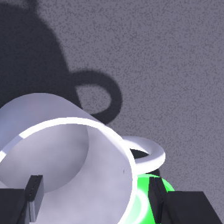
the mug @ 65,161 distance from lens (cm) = 23
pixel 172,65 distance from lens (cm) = 26
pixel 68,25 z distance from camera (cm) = 21
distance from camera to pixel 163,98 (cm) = 26
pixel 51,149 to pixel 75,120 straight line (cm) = 9
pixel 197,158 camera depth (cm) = 29
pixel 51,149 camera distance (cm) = 22
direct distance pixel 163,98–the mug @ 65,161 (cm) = 10
